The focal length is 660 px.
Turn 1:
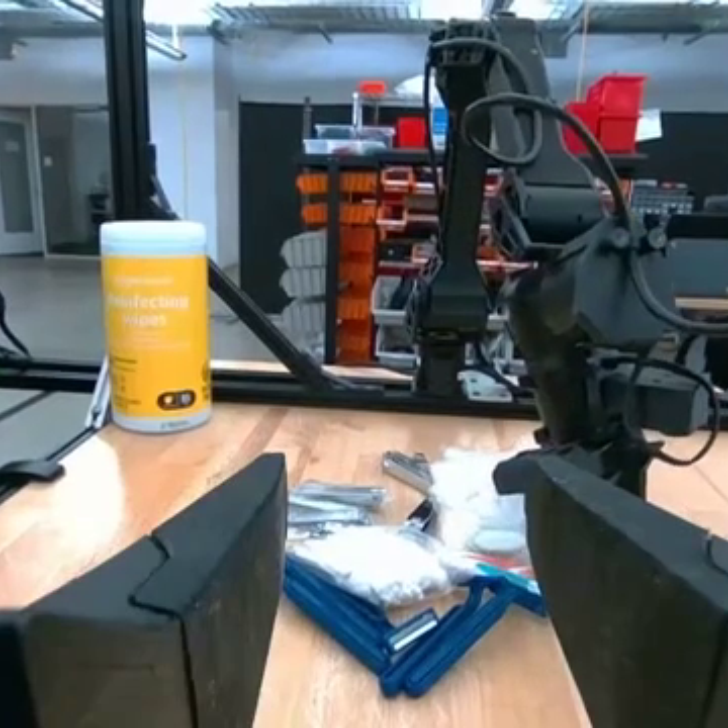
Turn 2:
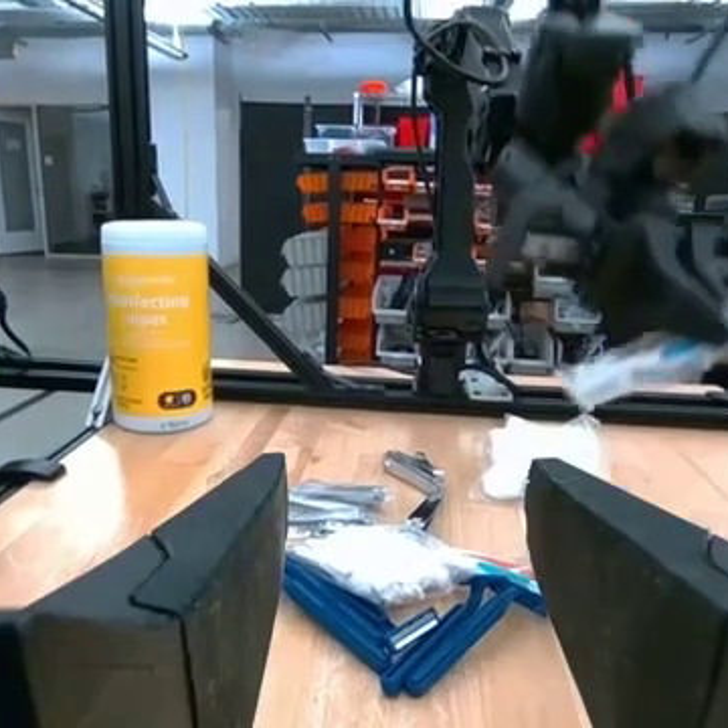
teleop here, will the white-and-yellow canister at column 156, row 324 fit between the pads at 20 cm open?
Yes.

